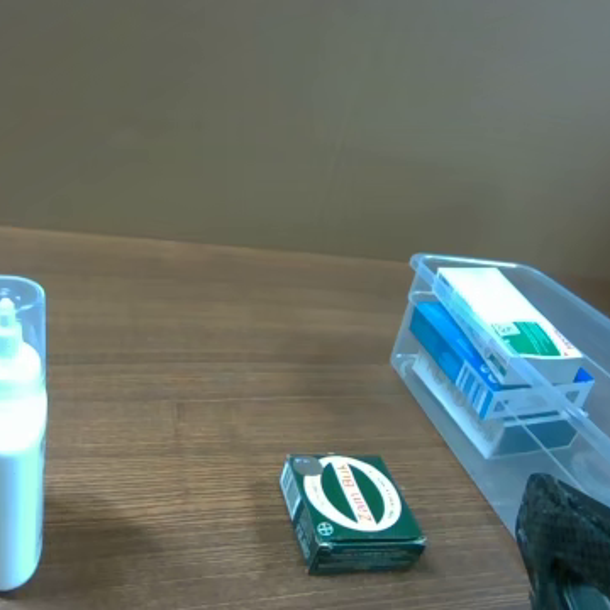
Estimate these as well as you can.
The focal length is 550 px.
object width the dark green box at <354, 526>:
0.06 m.
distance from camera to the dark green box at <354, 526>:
0.29 m.
